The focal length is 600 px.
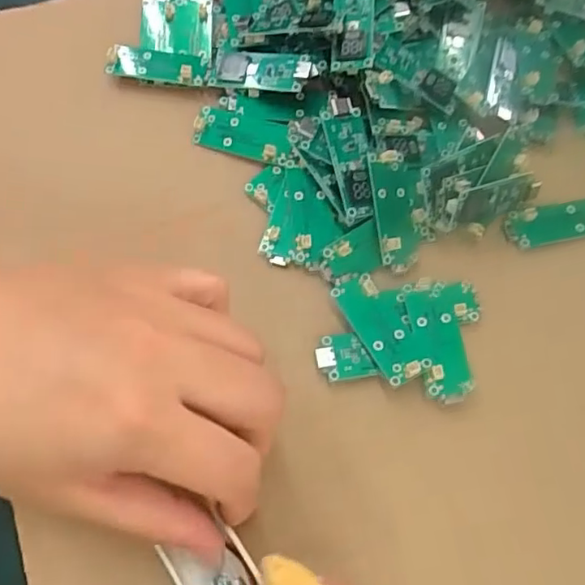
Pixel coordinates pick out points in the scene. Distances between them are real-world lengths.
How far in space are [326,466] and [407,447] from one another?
0.107ft

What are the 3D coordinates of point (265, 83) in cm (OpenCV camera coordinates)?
(-1.3, -9.8, 28.2)

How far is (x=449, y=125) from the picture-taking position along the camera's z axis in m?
0.28

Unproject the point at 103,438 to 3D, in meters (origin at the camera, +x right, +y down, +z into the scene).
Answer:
(-0.049, 0.038, 0.156)

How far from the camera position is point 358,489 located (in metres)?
0.23

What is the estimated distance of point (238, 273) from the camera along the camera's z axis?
0.844 ft

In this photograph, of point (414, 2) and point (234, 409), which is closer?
point (234, 409)

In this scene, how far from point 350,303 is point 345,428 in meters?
0.05

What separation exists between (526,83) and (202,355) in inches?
8.37

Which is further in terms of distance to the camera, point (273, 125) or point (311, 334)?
point (273, 125)

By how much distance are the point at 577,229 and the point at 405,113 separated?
9.4 cm

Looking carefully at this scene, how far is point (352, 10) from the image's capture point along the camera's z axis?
0.28 m

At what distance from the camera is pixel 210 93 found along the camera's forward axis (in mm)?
291

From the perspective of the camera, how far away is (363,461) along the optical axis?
229mm

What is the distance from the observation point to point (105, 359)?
0.524 ft

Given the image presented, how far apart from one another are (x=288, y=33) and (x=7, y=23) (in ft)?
0.49

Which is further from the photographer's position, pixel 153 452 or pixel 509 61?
pixel 509 61

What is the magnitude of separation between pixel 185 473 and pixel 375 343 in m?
0.10

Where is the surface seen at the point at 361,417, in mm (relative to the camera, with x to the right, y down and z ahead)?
(27, 48, 233)

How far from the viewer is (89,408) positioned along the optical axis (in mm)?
155

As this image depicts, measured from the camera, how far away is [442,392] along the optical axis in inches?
9.16

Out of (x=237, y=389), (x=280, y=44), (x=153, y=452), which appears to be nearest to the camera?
(x=153, y=452)

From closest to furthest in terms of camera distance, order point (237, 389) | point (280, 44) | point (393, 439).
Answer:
point (237, 389)
point (393, 439)
point (280, 44)
